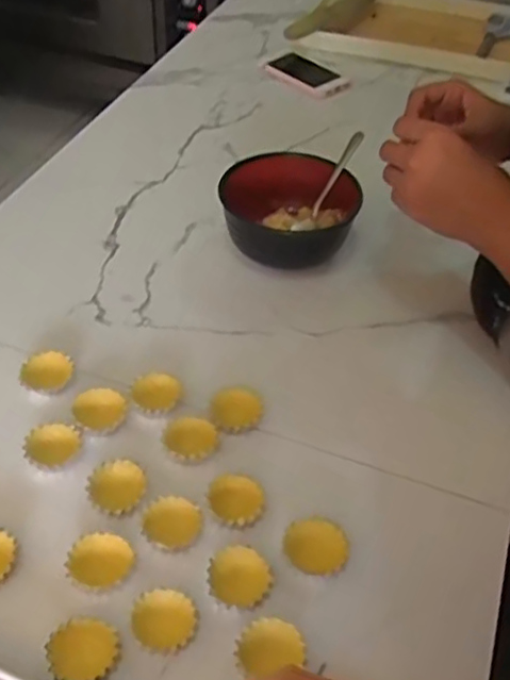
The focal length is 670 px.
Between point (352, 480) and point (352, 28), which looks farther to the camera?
point (352, 28)

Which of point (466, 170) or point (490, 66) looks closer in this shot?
point (466, 170)

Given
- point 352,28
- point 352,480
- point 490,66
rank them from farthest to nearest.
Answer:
point 352,28 → point 490,66 → point 352,480

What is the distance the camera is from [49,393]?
1.903ft

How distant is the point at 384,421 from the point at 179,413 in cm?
17.5

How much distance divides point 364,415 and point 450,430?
0.072 metres

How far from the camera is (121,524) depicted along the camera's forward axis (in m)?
0.492

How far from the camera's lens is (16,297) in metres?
0.653

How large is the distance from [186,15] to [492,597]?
7.224 ft

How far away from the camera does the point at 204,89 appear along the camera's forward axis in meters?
1.014

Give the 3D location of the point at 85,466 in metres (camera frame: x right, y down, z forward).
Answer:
(-0.137, 0.103, 0.537)

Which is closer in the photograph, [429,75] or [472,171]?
[472,171]

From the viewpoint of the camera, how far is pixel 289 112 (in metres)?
0.976

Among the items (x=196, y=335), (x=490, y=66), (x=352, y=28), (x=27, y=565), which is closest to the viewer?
(x=27, y=565)

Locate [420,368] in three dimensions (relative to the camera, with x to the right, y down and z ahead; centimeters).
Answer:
(15.0, 2.7, 62.2)

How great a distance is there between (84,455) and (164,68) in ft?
2.384

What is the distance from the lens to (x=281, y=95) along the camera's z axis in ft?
3.271

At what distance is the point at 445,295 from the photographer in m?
0.681

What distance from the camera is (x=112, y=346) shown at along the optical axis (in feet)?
2.068

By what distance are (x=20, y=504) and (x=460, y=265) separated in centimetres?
46.7

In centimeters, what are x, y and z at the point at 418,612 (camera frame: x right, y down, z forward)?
(11.4, 19.0, 46.4)

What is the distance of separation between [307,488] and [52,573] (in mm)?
198

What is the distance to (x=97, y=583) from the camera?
0.454 meters
